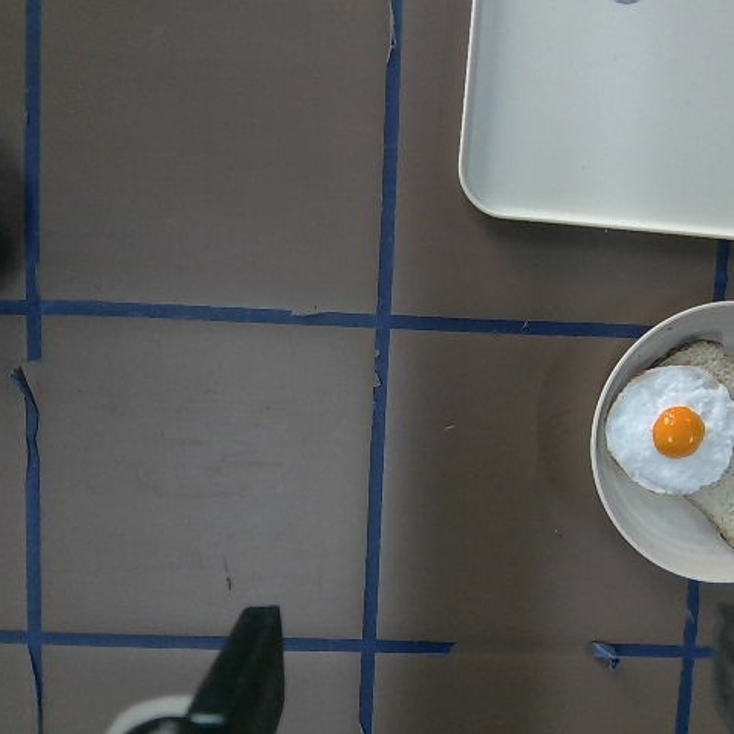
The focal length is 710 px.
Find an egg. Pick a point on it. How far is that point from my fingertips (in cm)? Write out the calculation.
Where the fingertips would meet: pixel (491, 623), depth ≈ 16.0 cm
Egg: pixel (672, 416), depth ≈ 48.5 cm
Forward = object depth - fingertip depth = 48.5 - 16.0 = 32.5 cm
Right of the fingertips ≈ 14.8 cm
Down from the fingertips ≈ -2.4 cm
Distance = √(forward² + right² + down²) = √(32.5² + 14.8² + (-2.4)²) = 35.8 cm
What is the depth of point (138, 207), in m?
0.487
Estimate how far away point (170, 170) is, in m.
0.486
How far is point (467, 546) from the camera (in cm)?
52.0
